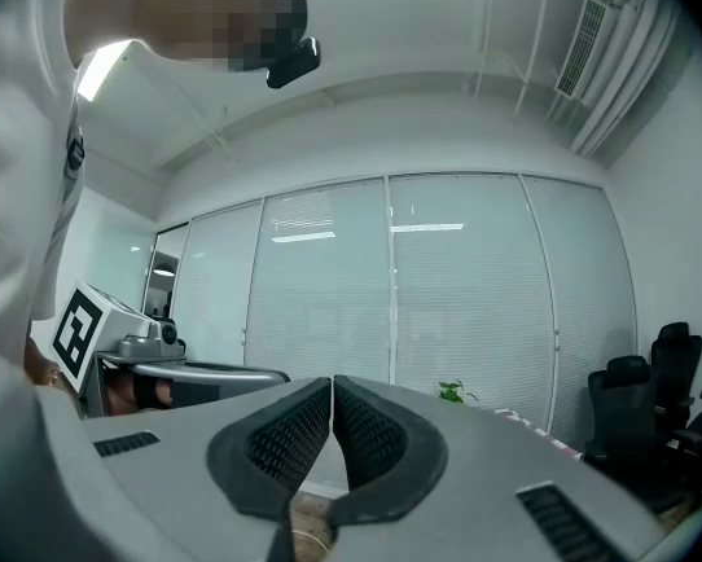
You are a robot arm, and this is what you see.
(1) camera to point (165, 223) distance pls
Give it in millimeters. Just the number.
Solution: 1954
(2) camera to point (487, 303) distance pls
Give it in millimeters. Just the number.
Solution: 1090
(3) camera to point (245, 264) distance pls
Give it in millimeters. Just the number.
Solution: 1483
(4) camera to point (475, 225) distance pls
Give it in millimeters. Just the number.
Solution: 1207
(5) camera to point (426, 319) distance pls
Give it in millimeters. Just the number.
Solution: 1151
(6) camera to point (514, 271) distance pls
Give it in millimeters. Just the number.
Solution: 1087
